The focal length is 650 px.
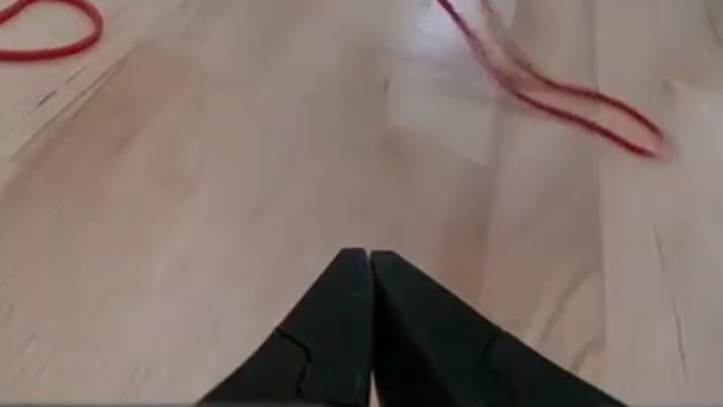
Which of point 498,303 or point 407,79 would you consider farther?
point 407,79

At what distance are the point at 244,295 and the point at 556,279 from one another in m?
0.11

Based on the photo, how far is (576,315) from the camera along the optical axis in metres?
0.22

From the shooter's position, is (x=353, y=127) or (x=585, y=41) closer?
(x=353, y=127)

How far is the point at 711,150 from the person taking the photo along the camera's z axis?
0.33m

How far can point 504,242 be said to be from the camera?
0.23m

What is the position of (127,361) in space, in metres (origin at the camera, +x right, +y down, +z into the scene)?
(-0.056, 0.038, 0.155)

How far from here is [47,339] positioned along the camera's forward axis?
0.15m

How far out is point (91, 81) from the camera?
20.4cm

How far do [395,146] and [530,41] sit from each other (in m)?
0.13

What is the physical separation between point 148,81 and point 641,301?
0.19 m

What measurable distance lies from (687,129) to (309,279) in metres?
0.23

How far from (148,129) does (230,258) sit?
5.2 cm

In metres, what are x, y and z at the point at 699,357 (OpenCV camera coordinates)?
(0.114, 0.052, 0.232)

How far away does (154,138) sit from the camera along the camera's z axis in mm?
200

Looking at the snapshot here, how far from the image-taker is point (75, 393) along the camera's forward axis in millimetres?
145

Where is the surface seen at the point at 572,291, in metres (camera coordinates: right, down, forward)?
(0.071, 0.029, 0.229)

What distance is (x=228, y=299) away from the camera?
0.18 metres

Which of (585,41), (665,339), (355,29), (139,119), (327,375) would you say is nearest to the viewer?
(327,375)

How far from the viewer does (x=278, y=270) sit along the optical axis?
18.8 cm

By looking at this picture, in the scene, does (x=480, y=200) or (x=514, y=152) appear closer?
(x=480, y=200)

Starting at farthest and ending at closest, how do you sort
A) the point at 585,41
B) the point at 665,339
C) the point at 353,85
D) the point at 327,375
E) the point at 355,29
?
the point at 585,41, the point at 355,29, the point at 353,85, the point at 665,339, the point at 327,375

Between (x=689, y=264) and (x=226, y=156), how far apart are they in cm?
18.3
